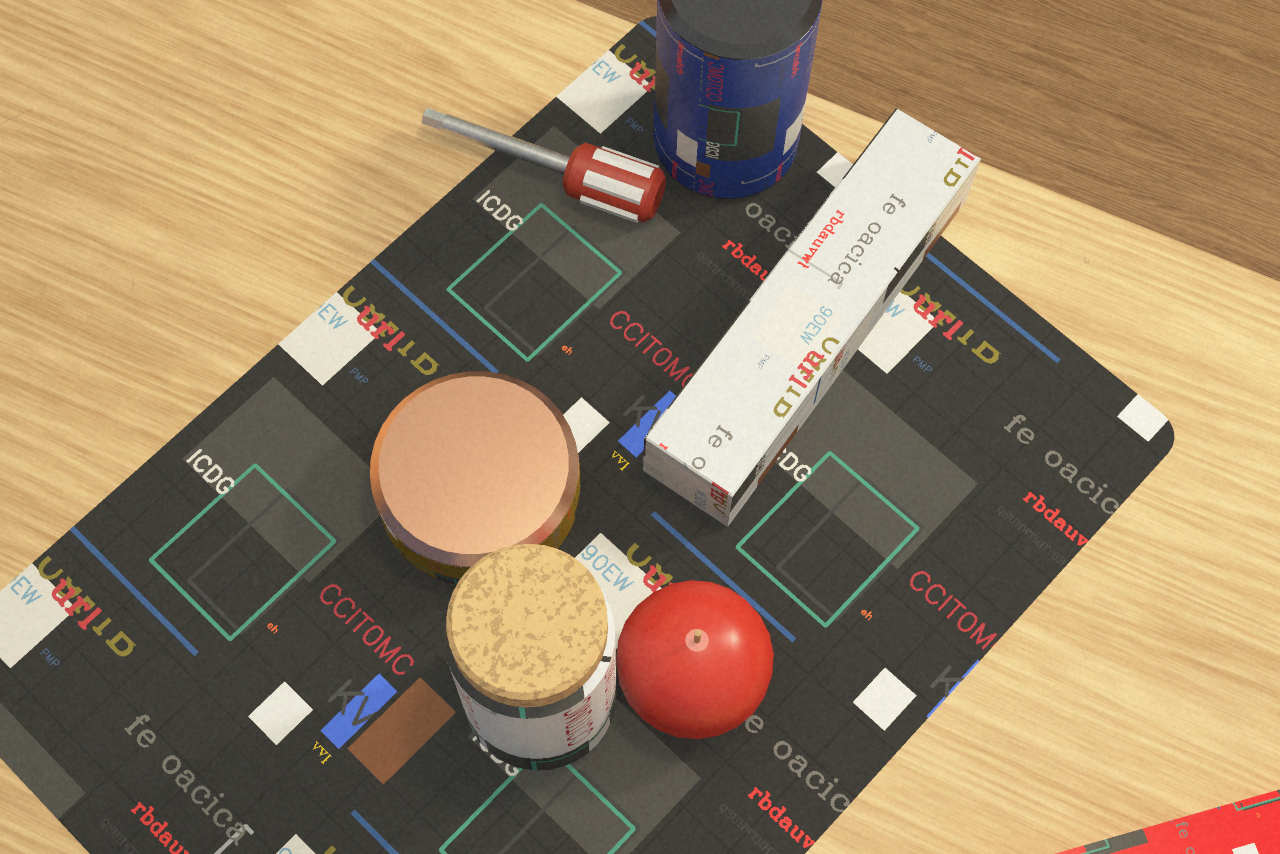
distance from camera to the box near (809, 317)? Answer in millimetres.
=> 783
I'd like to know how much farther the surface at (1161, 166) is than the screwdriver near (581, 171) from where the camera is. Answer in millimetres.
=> 932
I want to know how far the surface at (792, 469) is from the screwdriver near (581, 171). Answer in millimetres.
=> 160
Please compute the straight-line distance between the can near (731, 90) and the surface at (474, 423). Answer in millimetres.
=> 170
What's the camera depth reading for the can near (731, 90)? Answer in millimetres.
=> 759
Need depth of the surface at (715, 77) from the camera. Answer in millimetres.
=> 752
